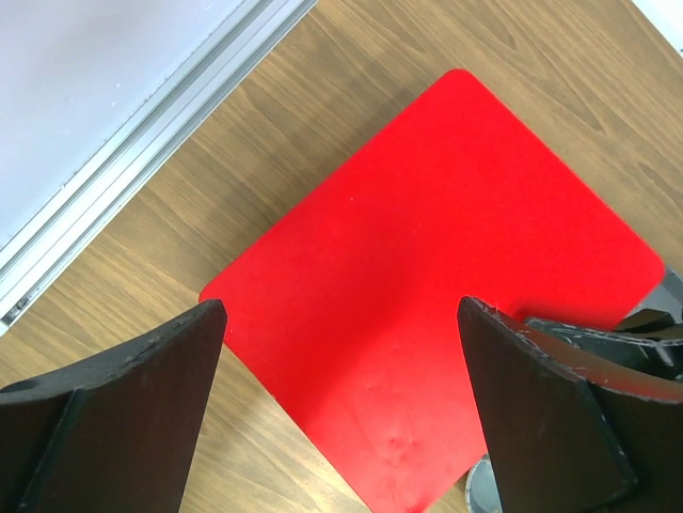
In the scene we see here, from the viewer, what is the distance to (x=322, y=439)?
0.253 meters

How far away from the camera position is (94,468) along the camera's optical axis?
0.245 feet

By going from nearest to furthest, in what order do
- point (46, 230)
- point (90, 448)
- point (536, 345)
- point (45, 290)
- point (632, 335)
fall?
1. point (90, 448)
2. point (536, 345)
3. point (632, 335)
4. point (45, 290)
5. point (46, 230)

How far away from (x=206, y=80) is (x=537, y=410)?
14.87 inches

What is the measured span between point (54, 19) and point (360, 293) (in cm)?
24.5

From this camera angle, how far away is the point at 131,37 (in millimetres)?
311

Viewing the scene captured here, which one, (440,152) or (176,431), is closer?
(176,431)

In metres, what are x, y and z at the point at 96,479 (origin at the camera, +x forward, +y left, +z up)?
(0.076, 0.045, -0.041)

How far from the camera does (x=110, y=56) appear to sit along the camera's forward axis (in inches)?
12.04

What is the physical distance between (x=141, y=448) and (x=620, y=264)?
0.290 metres

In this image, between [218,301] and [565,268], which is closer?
[218,301]

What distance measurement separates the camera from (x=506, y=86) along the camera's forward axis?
40.0cm

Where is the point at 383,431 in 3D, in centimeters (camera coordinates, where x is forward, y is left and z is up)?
(25.4, -2.3, -10.6)

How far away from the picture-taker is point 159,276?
0.347 m

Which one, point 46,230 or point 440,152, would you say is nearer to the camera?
point 440,152

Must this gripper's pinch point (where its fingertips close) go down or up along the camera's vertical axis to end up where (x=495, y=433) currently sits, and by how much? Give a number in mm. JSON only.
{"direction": "down", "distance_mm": 32}

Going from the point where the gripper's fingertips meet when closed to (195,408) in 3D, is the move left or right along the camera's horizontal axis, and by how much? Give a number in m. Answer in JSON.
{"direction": "left", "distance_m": 0.042}

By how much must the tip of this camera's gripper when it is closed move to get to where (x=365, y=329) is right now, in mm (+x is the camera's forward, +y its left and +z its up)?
(112, -15, -28)

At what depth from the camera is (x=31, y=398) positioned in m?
0.065

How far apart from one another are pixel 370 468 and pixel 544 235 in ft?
0.599

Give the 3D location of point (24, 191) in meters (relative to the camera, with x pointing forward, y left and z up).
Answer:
(0.335, 0.260, 0.052)

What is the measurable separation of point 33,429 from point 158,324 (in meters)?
0.308

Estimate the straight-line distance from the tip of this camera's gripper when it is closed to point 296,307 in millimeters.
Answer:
119

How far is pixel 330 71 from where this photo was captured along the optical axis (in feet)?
1.218

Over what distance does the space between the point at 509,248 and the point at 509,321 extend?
0.162 meters

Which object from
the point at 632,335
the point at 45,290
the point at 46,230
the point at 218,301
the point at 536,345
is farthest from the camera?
the point at 46,230

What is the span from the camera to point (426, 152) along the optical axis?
0.905ft
